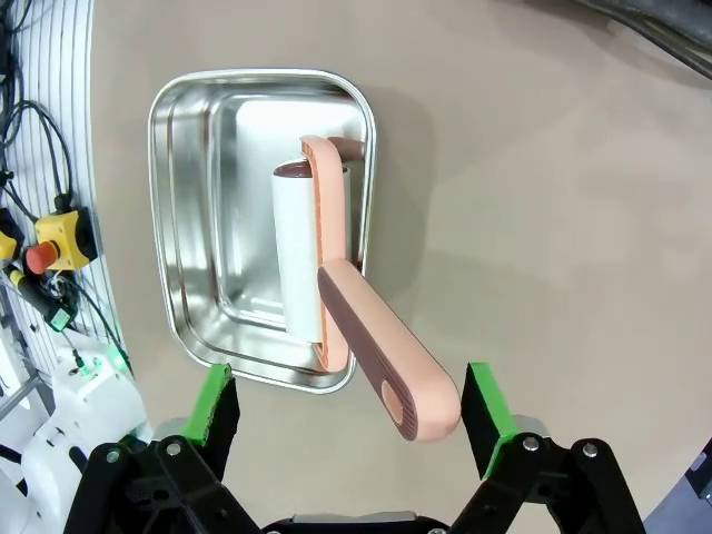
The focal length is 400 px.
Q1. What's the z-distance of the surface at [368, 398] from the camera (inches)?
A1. approximately 12.1 in

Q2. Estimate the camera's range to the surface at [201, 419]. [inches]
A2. approximately 4.3 in

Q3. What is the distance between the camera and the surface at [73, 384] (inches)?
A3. approximately 21.1 in

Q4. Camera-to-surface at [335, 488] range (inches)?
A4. approximately 14.6 in

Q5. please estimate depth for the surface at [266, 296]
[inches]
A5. approximately 11.3 in

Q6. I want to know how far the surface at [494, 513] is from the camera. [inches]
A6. approximately 2.9 in

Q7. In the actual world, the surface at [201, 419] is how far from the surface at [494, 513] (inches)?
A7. approximately 3.4 in

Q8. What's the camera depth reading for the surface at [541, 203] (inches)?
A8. approximately 8.7 in

